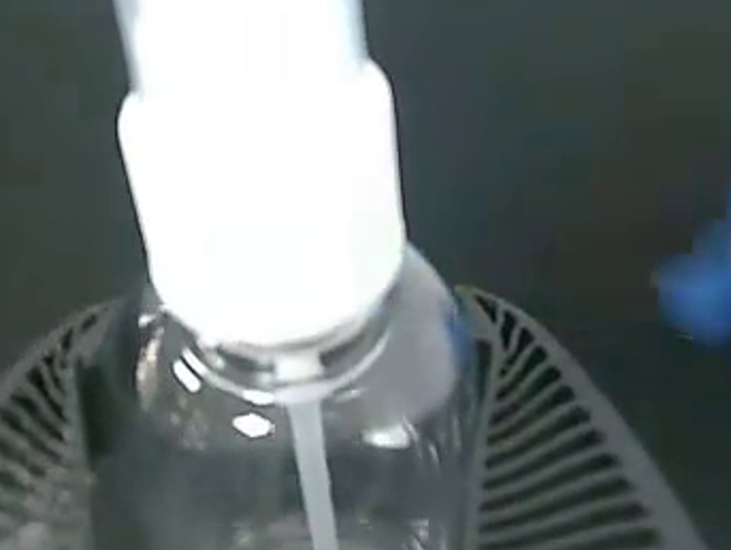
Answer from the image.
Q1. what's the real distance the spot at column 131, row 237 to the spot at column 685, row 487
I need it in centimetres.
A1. Best guess: 16.6 centimetres.

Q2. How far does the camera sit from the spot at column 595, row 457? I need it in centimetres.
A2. 10.1 centimetres, roughly.

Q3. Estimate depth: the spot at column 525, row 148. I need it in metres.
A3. It's about 0.310 metres away.

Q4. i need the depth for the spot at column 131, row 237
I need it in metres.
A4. 0.288 metres, roughly.

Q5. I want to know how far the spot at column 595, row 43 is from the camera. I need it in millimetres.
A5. I'd say 343 millimetres.

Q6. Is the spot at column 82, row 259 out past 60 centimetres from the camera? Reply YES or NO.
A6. NO

